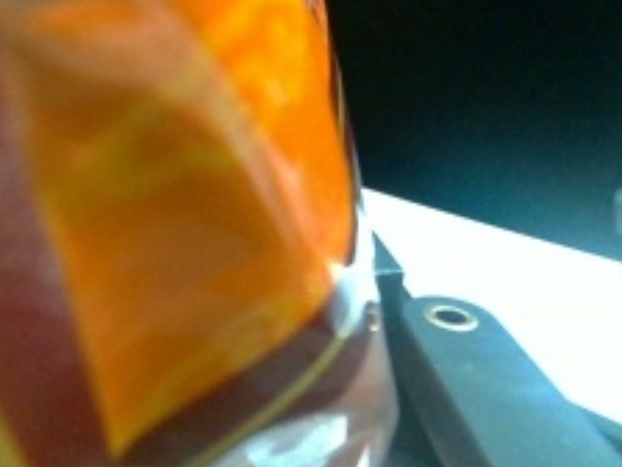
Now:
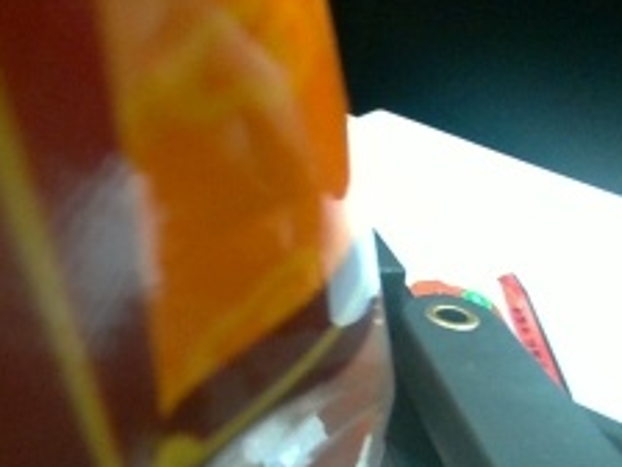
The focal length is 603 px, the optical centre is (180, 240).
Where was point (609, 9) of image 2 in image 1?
[475, 47]
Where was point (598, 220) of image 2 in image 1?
[483, 257]
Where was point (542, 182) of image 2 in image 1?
[433, 222]
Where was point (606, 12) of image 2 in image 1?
[473, 49]
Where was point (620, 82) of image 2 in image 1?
[495, 110]
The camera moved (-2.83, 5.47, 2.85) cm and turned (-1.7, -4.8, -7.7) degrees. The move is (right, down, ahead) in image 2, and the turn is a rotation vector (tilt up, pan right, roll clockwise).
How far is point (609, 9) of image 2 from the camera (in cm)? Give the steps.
Same point in image 1: (475, 47)
Lens distortion: small
Without the rotation = (475, 47) rotated by (1.7, 4.8, 7.7) degrees = (570, 65)
Parallax in y = 65 - 9 = 56 px
Pixels from centre = 65 - 240 = -175 px
Depth = (focal length * move down - pixels from centre * move ahead) / parallax = (603 * 5.47 - (-175) * 2.85) / 56 = (3298.41 - (-498.75)) / 56 = 3797.16 / 56 = 67.8 cm
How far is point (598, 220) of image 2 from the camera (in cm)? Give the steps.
Same point in image 1: (483, 257)
Lens distortion: small
Without the rotation = (483, 257) rotated by (1.7, 4.8, 7.7) degrees = (544, 285)
Parallax in y = 285 - 220 = 65 px
Pixels from centre = 285 - 240 = 45 px
Depth = (focal length * move down - pixels from centre * move ahead) / parallax = (603 * 5.47 - 45 * 2.85) / 65 = (3298.41 - 128.25) / 65 = 3170.16 / 65 = 48.8 cm
